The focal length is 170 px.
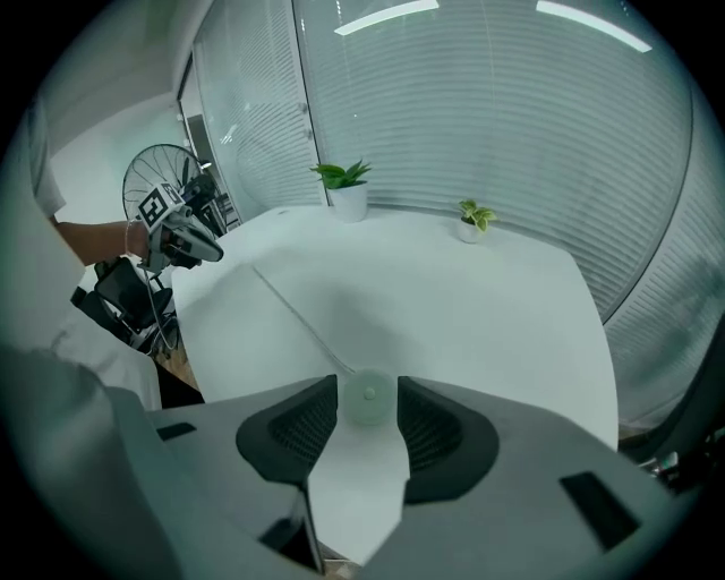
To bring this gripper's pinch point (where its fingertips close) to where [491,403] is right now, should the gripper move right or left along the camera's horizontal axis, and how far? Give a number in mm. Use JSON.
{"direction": "right", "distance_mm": 65}

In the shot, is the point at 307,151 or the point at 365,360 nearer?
the point at 365,360

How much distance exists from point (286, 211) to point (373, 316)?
0.73 m

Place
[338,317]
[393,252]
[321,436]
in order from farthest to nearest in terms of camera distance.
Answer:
[393,252] > [338,317] > [321,436]

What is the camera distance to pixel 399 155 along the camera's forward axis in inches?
16.23

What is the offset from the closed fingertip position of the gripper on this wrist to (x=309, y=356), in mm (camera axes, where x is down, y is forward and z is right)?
(25, 88, -56)

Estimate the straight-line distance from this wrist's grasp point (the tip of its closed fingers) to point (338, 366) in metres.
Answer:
0.08

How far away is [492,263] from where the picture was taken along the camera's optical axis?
256mm

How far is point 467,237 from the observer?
0.30 meters

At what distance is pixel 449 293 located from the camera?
0.23 meters

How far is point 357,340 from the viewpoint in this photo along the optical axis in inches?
7.94

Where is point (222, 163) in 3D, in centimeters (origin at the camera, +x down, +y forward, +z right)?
(-102.8, 94.7, -111.8)

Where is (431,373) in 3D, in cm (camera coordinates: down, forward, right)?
(8.2, 15.7, 6.9)

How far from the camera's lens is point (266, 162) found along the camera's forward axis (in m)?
0.70

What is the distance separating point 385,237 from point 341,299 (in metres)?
0.20

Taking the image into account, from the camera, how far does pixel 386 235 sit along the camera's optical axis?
0.38 meters

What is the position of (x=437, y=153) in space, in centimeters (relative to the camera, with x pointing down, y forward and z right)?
(-36.1, 35.4, 19.7)

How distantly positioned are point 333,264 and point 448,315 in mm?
223

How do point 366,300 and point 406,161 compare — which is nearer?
point 366,300

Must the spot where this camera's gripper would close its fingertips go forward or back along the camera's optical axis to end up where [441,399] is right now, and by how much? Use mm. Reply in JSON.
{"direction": "back", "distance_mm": 36}

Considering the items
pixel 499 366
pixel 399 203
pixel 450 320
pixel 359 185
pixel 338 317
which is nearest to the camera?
pixel 499 366

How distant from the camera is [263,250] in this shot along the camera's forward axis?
43.2cm

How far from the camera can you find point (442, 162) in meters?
0.36

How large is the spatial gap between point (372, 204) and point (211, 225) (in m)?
0.99

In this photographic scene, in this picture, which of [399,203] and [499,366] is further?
[399,203]

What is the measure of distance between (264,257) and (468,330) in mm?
456

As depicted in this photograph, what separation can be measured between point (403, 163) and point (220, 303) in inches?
23.08
